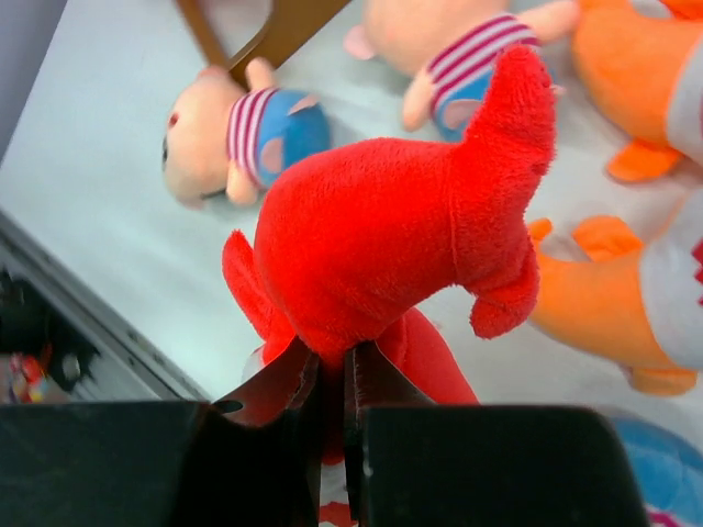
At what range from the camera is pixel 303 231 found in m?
0.10

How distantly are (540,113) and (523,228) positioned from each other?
26mm

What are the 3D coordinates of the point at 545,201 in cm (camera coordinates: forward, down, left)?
(33.7, -5.1, -14.9)

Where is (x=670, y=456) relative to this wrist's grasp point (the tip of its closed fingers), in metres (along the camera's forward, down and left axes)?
(0.088, 0.086, -0.180)

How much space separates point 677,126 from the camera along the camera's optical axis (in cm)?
26.5

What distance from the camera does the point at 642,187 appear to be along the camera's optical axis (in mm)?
311

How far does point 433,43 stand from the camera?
0.31 metres

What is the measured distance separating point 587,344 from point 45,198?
2.249 feet

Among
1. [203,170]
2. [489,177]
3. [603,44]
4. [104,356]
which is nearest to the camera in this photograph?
[489,177]

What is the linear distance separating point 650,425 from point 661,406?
0.04m

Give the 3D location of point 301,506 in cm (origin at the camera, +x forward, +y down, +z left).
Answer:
(7.0, 3.9, 0.8)

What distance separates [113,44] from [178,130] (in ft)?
1.04

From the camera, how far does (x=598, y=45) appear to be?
0.950 ft

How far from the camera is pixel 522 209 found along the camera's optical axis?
0.311ft

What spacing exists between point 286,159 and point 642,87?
261 millimetres

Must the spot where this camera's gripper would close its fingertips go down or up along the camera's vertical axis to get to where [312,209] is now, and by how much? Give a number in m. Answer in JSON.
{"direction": "up", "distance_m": 0.033}

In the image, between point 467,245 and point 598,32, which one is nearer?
point 467,245

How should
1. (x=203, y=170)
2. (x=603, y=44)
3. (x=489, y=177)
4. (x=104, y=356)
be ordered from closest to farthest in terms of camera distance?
(x=489, y=177) < (x=603, y=44) < (x=203, y=170) < (x=104, y=356)

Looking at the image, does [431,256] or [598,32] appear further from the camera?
[598,32]

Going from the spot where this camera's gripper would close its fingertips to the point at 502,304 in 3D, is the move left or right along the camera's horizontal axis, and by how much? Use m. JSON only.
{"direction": "right", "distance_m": 0.045}

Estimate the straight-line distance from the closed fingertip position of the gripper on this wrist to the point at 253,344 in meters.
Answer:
0.31

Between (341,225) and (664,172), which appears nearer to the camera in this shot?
(341,225)

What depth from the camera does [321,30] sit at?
44.0cm

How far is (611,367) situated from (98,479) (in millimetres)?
347

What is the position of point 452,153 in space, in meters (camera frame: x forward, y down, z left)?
(0.096, -0.025, -0.022)

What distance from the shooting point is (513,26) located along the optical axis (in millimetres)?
295

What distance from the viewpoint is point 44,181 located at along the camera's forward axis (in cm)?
60.9
